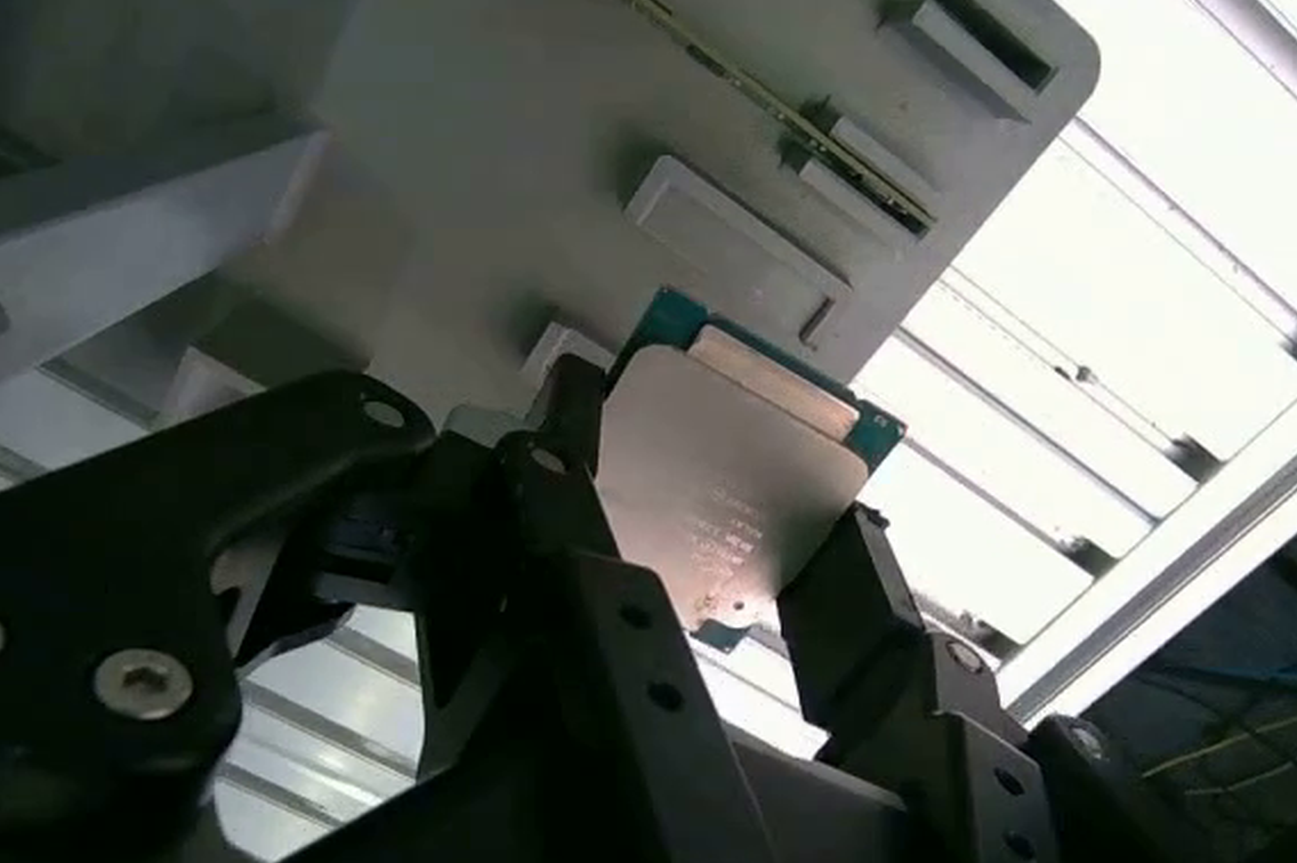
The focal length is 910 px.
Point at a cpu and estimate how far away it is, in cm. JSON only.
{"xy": [727, 482], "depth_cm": 14.1}
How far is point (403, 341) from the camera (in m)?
0.236
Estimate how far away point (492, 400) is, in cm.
24.4
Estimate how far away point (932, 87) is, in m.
0.205
